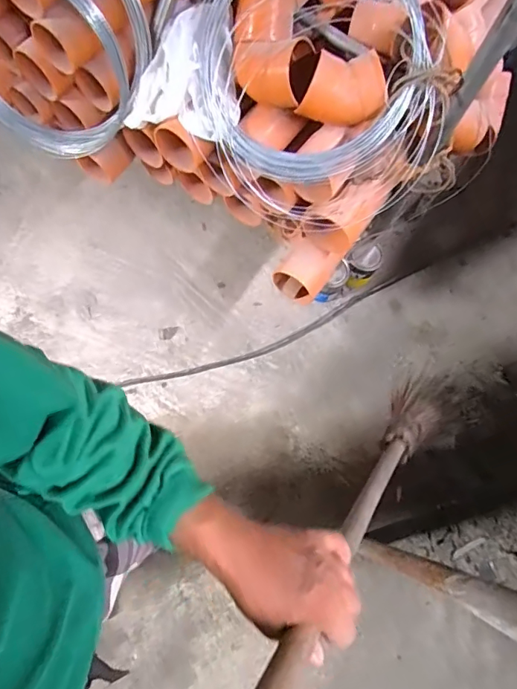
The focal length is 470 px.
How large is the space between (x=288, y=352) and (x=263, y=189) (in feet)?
1.643

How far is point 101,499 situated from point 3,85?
1129 millimetres

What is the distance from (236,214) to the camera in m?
1.163

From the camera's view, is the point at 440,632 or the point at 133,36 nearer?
the point at 133,36

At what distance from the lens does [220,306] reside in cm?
140.4

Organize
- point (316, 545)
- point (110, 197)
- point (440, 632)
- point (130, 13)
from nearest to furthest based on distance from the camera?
point (316, 545)
point (130, 13)
point (440, 632)
point (110, 197)

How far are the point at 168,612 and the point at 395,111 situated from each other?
123.5 cm

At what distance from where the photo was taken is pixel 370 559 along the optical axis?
1169 millimetres

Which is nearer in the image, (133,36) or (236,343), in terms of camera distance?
(133,36)

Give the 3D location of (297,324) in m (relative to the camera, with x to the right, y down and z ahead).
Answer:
(0.115, -0.060, 1.399)

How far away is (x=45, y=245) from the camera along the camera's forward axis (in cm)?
138.9

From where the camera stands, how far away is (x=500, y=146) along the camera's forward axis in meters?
2.060

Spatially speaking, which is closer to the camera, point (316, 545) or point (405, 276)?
point (316, 545)

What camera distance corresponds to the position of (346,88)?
0.897 m

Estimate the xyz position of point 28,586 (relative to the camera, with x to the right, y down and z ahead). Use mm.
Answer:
(-163, 171, 324)

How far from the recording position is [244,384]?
1.344 metres

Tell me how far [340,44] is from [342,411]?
2.891 feet

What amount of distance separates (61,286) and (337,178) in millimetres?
868

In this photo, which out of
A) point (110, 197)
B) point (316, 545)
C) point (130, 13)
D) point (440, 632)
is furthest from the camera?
point (110, 197)

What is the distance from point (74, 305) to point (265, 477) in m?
0.739

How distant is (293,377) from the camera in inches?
53.15

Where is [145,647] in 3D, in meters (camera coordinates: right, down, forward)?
(-0.278, 0.743, 1.140)

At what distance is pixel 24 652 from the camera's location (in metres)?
0.290
